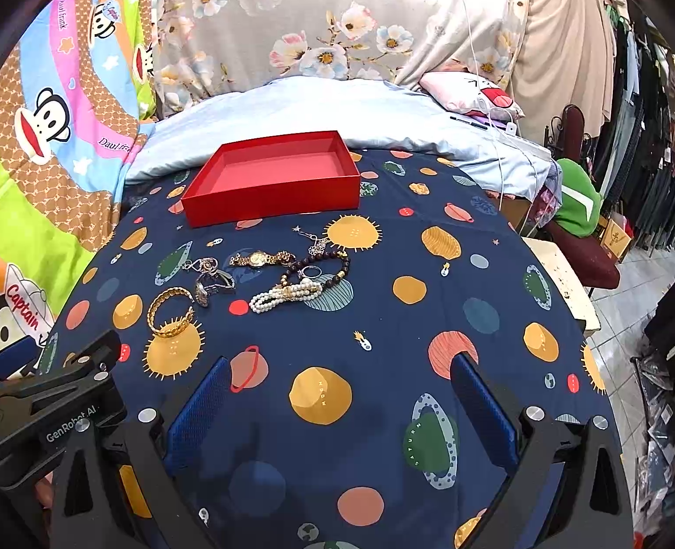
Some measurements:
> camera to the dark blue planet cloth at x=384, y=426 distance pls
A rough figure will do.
0.17 m.
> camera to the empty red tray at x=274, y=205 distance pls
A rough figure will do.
0.34 m.
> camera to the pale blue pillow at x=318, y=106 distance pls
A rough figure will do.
0.76 m.
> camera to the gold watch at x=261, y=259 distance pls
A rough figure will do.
0.29 m.
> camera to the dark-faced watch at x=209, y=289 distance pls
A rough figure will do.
0.26 m.
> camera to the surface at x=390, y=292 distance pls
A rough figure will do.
0.26 m.
